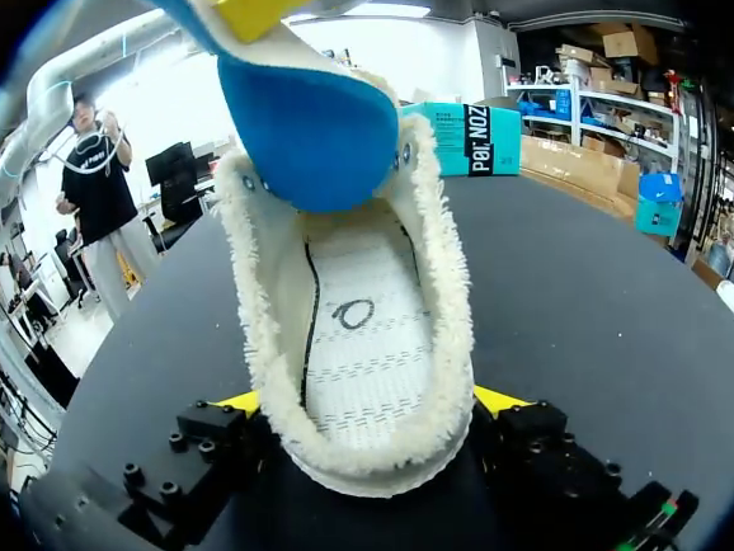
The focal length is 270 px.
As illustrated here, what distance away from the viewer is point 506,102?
207.1cm

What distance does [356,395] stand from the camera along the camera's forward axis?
0.245 ft

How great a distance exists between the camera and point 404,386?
75 millimetres

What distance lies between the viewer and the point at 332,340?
3.75 inches

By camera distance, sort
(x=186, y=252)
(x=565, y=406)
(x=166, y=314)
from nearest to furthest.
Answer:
(x=565, y=406)
(x=166, y=314)
(x=186, y=252)

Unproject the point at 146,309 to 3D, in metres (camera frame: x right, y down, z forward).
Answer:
(-0.221, 0.030, 0.198)

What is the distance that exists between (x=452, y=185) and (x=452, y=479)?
1.374 ft

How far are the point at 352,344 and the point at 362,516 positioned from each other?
66 millimetres

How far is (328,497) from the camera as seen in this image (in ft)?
0.239

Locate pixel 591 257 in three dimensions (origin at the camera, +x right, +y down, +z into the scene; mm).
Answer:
(217, -21, 191)

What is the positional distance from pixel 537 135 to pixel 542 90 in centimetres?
62.4

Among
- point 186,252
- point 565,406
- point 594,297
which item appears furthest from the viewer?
point 186,252

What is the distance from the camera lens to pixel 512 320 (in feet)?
0.463

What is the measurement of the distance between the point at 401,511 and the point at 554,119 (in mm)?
3478

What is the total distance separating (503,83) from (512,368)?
167.62 inches

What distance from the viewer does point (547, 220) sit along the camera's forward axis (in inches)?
10.60

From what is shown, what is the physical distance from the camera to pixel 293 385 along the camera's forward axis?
0.253 feet

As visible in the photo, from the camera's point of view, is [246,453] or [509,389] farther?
[509,389]

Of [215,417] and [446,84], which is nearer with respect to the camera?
[215,417]

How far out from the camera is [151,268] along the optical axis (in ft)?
4.209

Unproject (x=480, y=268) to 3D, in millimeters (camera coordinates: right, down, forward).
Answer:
(87, -6, 192)

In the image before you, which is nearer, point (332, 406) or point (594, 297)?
point (332, 406)

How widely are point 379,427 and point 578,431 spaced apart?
94 millimetres
